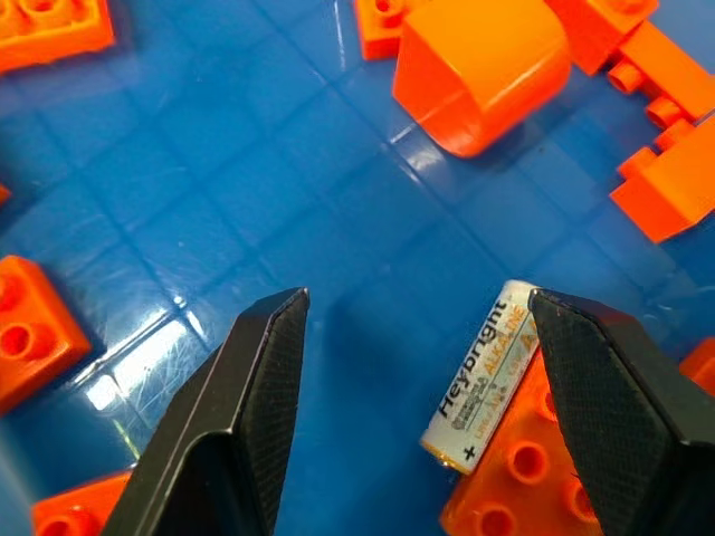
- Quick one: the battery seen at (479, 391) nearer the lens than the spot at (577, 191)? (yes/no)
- Yes
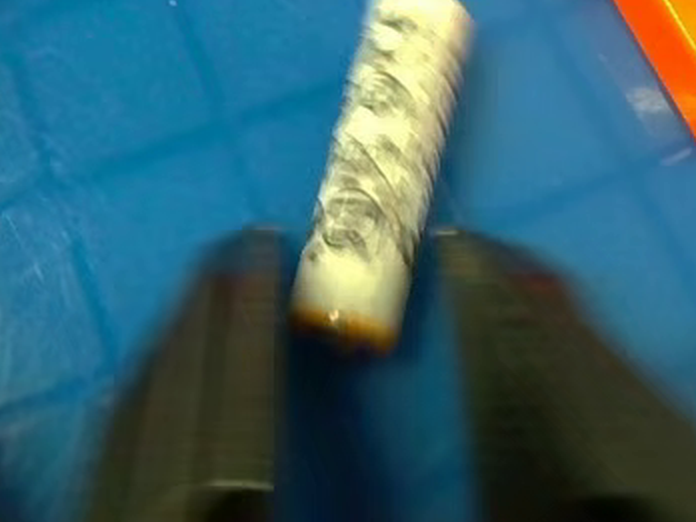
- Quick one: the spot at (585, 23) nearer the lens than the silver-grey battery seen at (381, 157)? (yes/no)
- No
